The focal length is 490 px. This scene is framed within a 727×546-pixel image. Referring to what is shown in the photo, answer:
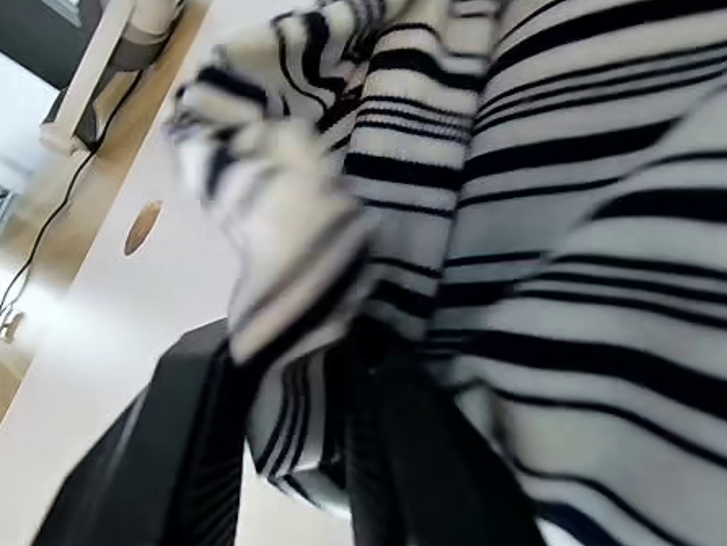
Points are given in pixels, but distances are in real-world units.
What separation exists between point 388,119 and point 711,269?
0.214ft

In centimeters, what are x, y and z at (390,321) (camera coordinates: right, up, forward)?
(0.5, -0.9, 9.1)

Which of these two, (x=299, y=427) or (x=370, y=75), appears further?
(x=370, y=75)

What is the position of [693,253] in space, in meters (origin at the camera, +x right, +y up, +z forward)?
(0.049, 0.003, 0.080)

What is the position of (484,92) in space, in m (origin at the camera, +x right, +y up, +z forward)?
(0.027, 0.041, 0.119)

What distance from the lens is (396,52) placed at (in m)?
0.117

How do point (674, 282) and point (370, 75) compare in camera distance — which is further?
point (370, 75)

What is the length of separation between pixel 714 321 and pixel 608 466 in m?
0.026

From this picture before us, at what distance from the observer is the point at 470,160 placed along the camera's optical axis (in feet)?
0.366

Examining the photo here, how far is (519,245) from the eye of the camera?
3.82 inches

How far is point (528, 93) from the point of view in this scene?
0.112 meters

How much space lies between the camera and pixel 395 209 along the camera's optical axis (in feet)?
0.338

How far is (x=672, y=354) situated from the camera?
0.247 feet

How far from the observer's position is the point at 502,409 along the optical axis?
0.252ft

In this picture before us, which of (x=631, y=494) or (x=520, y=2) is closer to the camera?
(x=631, y=494)

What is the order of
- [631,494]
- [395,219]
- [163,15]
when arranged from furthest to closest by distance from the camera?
[163,15]
[395,219]
[631,494]

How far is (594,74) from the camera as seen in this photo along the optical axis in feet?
0.350

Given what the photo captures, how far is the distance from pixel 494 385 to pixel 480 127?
0.061 m

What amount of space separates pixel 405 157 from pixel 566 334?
0.051 metres

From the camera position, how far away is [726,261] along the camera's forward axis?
0.077m

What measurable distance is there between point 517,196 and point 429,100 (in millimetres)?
31

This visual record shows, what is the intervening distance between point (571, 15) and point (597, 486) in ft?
0.313

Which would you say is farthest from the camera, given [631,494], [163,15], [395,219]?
[163,15]
